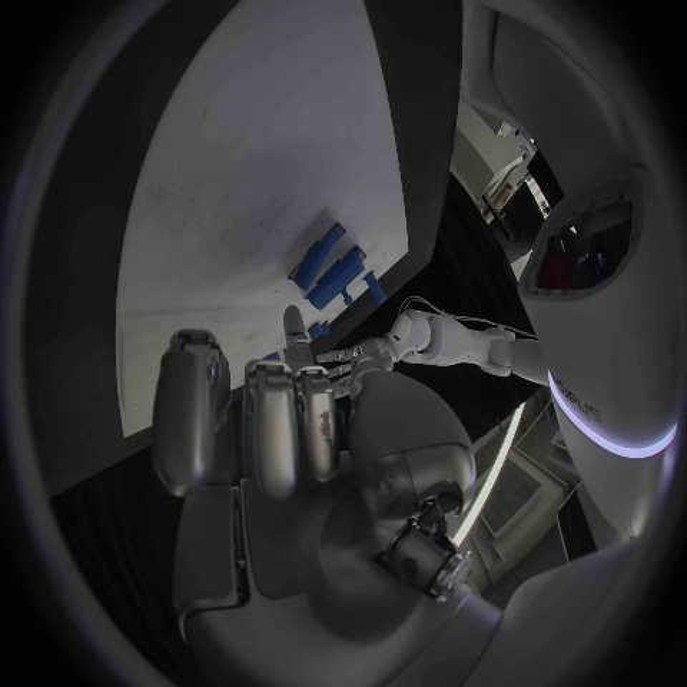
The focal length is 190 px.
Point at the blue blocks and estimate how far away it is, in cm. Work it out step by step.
Location: (331, 274)
Edges: (312, 304), (362, 254)
Span in pixels = sqrt((362 - 312)^2 + (304 - 254)^2) = 71 px
True span: about 6.5 cm
Depth = focal length * true span / span in pixels = 190 * 6.5 / 71 = 17.4 cm
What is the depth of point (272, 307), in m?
0.20
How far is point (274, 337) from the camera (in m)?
0.27
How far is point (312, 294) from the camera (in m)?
0.19
